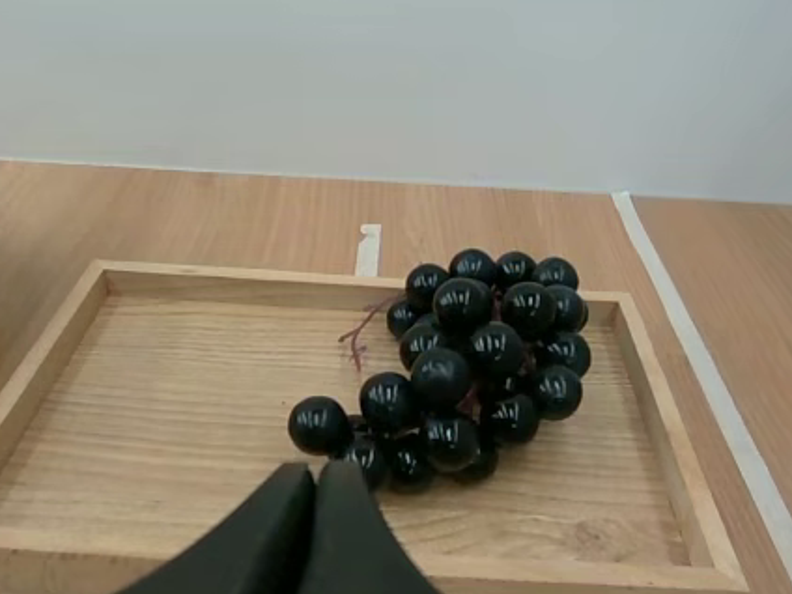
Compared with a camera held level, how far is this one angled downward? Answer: 35°
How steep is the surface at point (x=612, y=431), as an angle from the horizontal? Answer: 1°
